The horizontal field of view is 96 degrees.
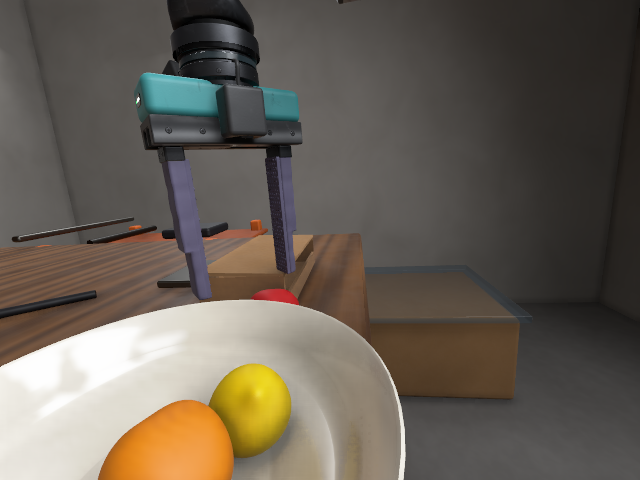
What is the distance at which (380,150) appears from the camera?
1.931 m

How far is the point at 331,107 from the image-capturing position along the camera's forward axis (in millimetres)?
1912

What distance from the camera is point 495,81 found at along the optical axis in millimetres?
1770

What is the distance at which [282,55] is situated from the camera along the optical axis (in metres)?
1.882

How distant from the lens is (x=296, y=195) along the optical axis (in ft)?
6.761

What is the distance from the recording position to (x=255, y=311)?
231 mm

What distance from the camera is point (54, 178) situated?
2171 millimetres

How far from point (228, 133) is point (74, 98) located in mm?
2727

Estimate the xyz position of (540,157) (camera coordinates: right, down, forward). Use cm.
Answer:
(139.4, -52.2, 182.7)

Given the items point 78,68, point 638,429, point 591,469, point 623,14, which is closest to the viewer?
point 591,469

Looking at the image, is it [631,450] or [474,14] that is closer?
[631,450]

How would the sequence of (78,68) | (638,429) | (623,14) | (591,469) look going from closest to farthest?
(591,469), (638,429), (623,14), (78,68)

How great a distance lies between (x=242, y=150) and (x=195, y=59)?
1.943 m

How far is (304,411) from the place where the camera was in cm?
17.1

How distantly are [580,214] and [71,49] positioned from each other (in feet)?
11.931

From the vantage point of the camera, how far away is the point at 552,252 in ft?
6.349

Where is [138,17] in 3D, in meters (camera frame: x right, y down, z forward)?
(-1.219, -1.494, 1.939)

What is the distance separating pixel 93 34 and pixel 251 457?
2847 millimetres

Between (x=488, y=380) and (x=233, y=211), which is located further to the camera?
(x=233, y=211)

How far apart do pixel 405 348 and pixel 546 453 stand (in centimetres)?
52.8

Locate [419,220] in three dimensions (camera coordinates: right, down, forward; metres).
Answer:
(0.687, -0.135, 1.995)

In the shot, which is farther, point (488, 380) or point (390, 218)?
point (390, 218)

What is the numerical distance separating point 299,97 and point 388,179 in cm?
80.8
